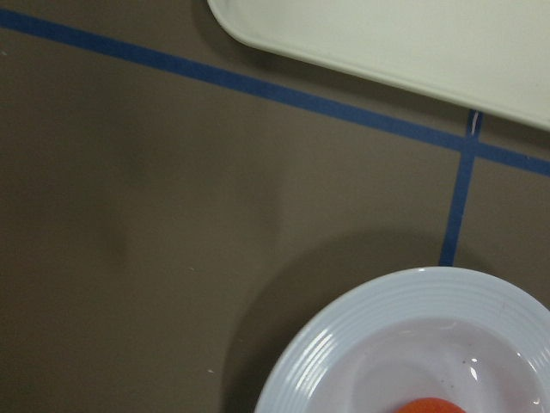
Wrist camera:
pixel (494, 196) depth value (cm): 26
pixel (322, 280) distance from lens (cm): 25
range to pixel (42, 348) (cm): 23
